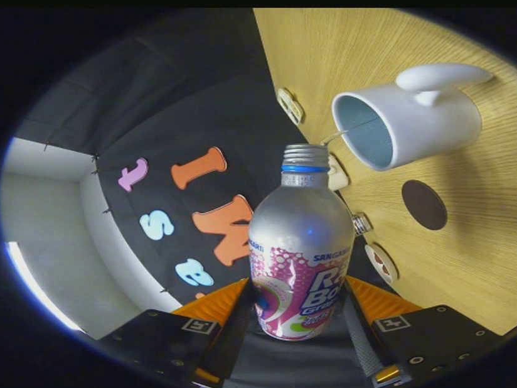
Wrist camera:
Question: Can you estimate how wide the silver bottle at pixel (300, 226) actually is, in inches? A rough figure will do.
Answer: About 2 in.

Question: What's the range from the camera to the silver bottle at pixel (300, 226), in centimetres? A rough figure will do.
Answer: About 10 cm.

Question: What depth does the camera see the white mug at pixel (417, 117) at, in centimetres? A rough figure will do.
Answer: About 7 cm.

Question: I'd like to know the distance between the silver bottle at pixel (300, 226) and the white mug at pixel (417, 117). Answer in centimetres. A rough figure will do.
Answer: About 8 cm.

